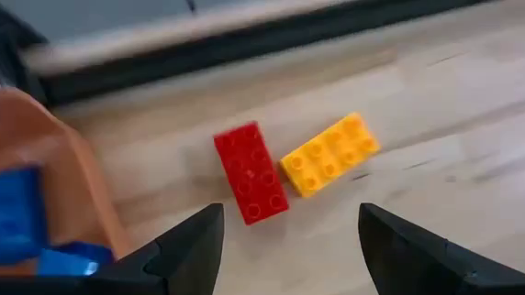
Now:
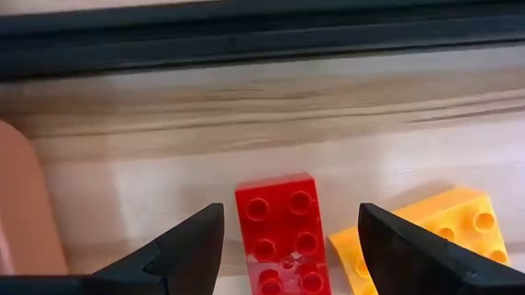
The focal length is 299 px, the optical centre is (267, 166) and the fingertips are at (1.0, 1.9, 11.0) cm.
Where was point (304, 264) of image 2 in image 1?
[261, 170]
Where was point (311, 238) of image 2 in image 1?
[262, 156]
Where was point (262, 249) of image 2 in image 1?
[234, 166]
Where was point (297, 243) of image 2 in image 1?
[255, 160]
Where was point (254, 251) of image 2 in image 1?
[230, 168]
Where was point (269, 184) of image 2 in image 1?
[233, 130]
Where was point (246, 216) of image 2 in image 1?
[221, 150]
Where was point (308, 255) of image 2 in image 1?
[263, 165]
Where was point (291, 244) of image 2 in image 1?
[251, 161]
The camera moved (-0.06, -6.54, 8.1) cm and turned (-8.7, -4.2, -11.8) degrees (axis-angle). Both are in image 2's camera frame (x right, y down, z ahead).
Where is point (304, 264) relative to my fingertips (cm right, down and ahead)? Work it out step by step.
In image 1: (261, 170)
Lens distortion: small
With the camera's turn undone = (261, 170) rotated by (8.7, 4.2, 11.8) degrees = (287, 126)
Disparity in y = 126 - 264 = -138 px
Pixels from centre = 126 - 166 = -40 px
Depth = (focal length * move down - pixels from centre * move ahead) / disparity = (299 * (-6.54) - (-40) * 8.1) / (-138) = (-1955.46 - (-324)) / (-138) = -1631.46 / (-138) = 11.8 cm
Right of the camera = (x - centre x) * depth / focal length = (304 - 267) * 11.8 / 299 = 1.5 cm
Down from the camera = (y - centre y) * depth / focal length = (264 - 166) * 11.8 / 299 = 3.9 cm
Offset = (right, down, depth) - fingertips = (1.5, 3.9, 11.8) - (1.0, 1.9, 11.0) = (0.5, 2.0, 0.8) cm
If I closed now, would that point be between the fingertips? no
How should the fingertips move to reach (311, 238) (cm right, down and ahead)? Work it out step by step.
In image 1: (262, 156)
Lens distortion: small
With the camera's turn undone = (262, 156) rotated by (8.7, 4.2, 11.8) degrees = (291, 112)
Disparity in y = 112 - 238 = -126 px
Pixels from centre = 112 - 166 = -54 px
Depth = (focal length * move down - pixels from centre * move ahead) / disparity = (299 * (-6.54) - (-54) * 8.1) / (-126) = (-1955.46 - (-437.4)) / (-126) = -1518.06 / (-126) = 12.0 cm
Right of the camera = (x - centre x) * depth / focal length = (311 - 267) * 12.0 / 299 = 1.8 cm
Down from the camera = (y - centre y) * depth / focal length = (238 - 166) * 12.0 / 299 = 2.9 cm
Offset = (right, down, depth) - fingertips = (1.8, 2.9, 12.0) - (1.0, 1.9, 11.0) = (0.8, 1.0, 1.0) cm
If I closed now, would that point be between the fingertips? maybe
